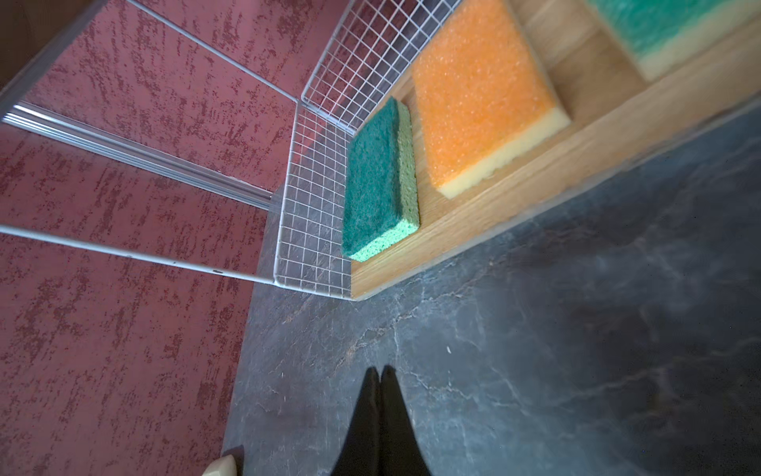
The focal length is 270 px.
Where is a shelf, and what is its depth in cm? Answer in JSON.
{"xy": [473, 230], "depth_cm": 14.4}
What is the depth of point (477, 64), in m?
0.15
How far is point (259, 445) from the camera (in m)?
0.34
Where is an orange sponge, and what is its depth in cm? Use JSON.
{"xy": [482, 94], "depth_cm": 14.1}
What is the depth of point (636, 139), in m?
0.10
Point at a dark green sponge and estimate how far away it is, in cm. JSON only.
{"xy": [377, 181], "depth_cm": 20.4}
